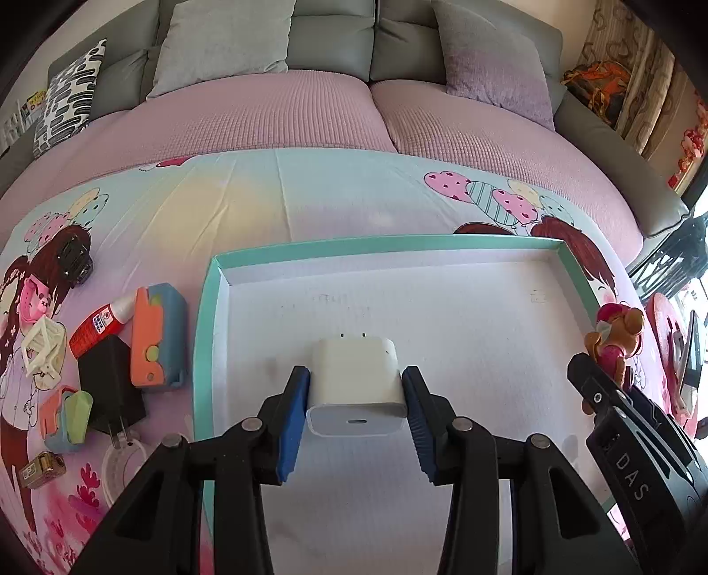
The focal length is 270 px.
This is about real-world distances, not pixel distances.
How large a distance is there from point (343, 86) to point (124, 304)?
605 millimetres

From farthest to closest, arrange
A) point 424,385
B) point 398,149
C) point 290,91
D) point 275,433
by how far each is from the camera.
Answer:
point 290,91
point 398,149
point 424,385
point 275,433

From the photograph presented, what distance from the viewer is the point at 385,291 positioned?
0.579 ft

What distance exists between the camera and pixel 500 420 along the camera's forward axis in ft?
0.46

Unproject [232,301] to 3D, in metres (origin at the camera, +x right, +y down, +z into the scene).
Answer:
(-0.077, -0.002, 0.162)

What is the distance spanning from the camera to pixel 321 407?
98mm

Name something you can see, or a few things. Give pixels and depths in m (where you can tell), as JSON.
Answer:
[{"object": "black charger", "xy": [111, 385]}, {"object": "orange-blue toy", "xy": [157, 337], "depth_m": 0.131}, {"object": "black clip", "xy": [75, 258]}, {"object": "tray", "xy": [201, 354], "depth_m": 0.120}, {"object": "white charger", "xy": [355, 385], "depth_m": 0.102}, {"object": "glue tube", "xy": [99, 323]}]

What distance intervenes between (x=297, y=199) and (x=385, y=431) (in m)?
0.19

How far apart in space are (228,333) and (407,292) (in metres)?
0.12

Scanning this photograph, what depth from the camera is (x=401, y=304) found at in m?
0.17

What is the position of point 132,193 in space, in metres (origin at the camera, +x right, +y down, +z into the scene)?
(-0.247, -0.125, 0.210)

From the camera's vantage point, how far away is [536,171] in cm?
34.9

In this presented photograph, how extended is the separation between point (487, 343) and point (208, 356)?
0.558 feet

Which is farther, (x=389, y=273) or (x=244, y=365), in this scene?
(x=389, y=273)

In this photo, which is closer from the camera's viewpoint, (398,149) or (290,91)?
(398,149)

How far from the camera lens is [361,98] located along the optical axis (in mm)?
437

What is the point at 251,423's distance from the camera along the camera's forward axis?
0.08 m

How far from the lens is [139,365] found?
12.1cm
